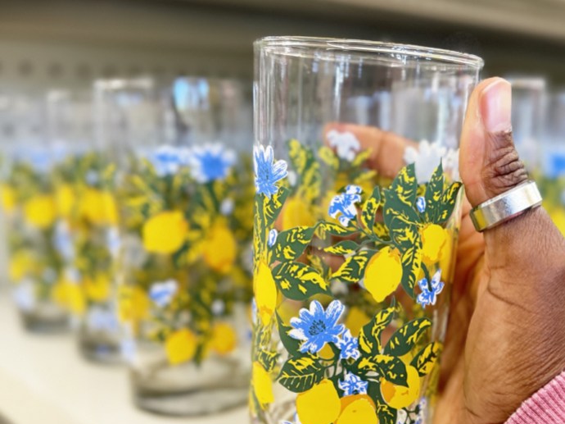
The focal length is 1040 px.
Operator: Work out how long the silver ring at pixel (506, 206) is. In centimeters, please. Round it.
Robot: 2 cm.
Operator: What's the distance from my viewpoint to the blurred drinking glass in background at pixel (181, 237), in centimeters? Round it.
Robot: 41 cm.
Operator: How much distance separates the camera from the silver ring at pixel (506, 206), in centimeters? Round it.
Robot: 31 cm.
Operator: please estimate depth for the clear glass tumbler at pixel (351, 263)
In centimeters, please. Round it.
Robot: 31 cm.
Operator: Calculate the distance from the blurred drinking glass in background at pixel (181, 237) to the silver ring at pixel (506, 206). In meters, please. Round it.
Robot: 0.15 m.
